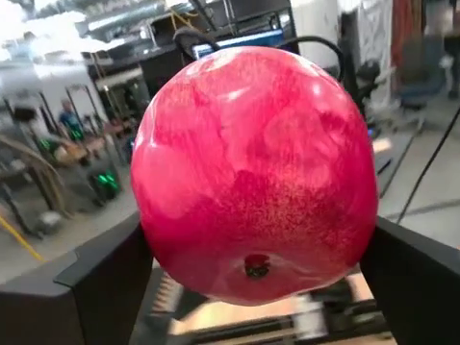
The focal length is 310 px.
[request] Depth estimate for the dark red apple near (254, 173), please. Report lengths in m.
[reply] 0.073 metres
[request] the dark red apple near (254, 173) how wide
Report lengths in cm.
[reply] 6.5 centimetres
